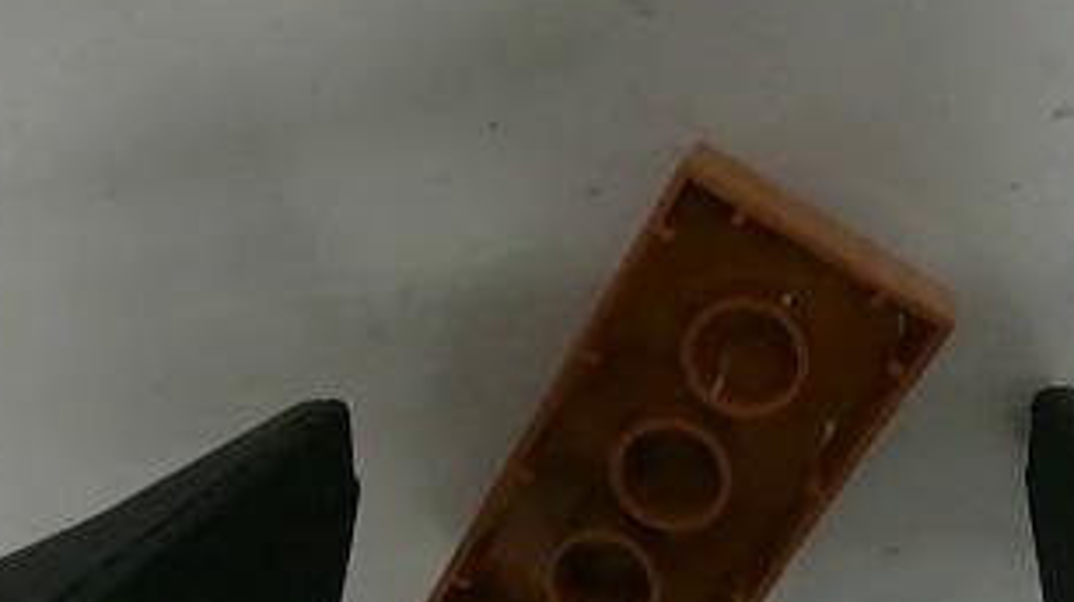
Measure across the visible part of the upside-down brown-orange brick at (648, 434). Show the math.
Physical size ≈ 3.1 cm
Edge pixels: (558, 380), (810, 531)
Apparent size = √((810 - 558)² + (531 - 380)²) = 294 px
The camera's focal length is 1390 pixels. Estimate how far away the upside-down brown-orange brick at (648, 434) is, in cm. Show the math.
Distance = focal length · physical size / apparent size = 1390 · 3.1 / 294 = 14.7 cm
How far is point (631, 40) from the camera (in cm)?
14.9
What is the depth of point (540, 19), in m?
0.150
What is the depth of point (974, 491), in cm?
15.9
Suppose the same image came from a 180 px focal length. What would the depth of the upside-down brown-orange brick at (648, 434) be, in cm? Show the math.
Distance = focal length · physical size / apparent size = 180 · 3.1 / 294 = 1.9 cm
